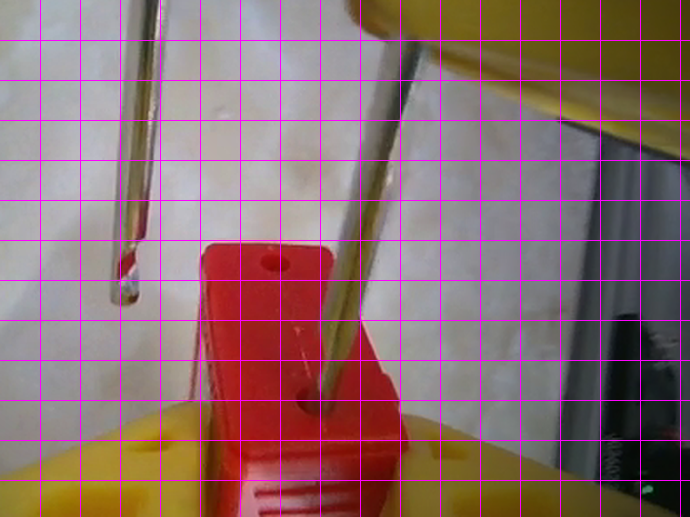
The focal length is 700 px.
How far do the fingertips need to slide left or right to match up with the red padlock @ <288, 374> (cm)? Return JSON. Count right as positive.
{"right_cm": -0.1}
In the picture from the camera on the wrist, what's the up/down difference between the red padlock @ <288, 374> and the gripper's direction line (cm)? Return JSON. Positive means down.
{"down_cm": -1.5}
